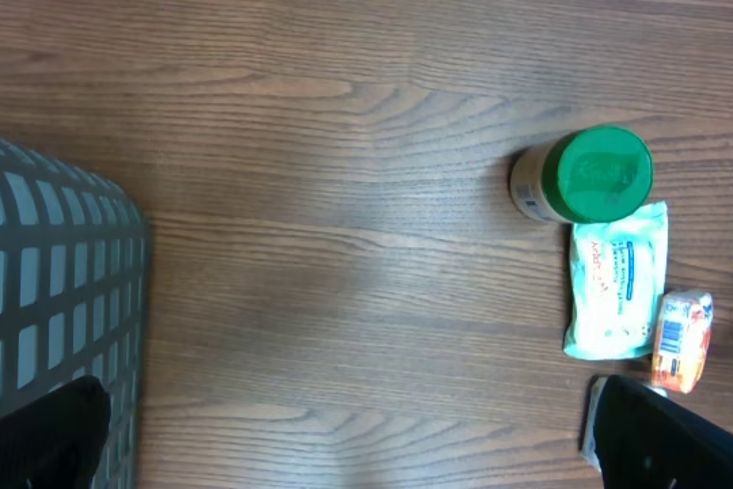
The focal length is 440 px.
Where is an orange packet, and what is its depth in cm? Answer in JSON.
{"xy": [683, 332], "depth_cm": 34.7}
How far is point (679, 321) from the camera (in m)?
0.348
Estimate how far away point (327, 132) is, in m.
0.374
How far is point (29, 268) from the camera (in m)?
0.191
